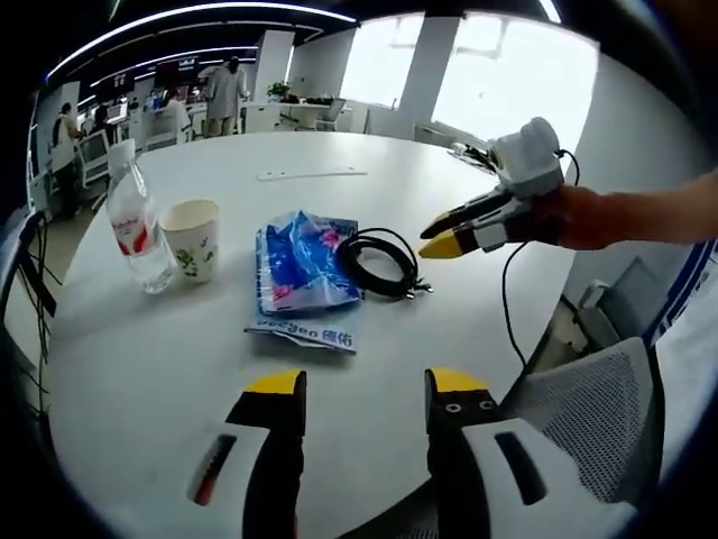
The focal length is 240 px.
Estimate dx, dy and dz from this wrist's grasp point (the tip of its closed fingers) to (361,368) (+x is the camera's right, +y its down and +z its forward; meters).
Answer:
(-0.002, 0.044, 0.083)

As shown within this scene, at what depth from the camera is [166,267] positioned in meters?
0.205

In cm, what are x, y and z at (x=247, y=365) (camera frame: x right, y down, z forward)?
(-10.7, 8.8, 18.0)

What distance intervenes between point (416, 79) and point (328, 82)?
2.368 m

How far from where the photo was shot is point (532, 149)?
0.161 metres

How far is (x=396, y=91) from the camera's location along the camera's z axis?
2.821m

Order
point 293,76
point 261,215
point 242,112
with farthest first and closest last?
point 293,76
point 242,112
point 261,215

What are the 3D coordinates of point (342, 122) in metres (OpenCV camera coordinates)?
(-0.346, -2.128, 3.008)

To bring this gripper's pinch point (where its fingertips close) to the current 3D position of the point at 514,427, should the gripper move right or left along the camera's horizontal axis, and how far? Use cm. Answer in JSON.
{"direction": "right", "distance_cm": 5.3}

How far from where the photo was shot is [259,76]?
145.11 inches

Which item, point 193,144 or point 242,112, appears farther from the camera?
point 242,112

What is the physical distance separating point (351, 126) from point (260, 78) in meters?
3.081

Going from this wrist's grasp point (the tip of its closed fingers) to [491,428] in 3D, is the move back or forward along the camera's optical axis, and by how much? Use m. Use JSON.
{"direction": "back", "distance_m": 0.067}

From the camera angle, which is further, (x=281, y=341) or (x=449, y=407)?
(x=281, y=341)

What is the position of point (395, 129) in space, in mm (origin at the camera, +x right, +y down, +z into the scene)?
(235, -1110, 1666)

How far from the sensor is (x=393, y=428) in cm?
16.7

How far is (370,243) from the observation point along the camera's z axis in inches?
13.03

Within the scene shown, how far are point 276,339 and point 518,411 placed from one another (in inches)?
10.64

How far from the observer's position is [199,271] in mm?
217

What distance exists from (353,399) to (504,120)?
2.787 metres

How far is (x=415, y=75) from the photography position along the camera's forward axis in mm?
2406

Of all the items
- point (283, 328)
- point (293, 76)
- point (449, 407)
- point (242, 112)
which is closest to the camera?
point (449, 407)

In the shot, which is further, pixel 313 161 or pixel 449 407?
pixel 313 161

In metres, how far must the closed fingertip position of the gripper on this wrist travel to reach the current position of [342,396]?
0.086

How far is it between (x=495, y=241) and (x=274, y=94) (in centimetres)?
391.5

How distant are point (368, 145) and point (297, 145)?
32.7cm

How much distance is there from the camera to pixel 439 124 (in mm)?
2464
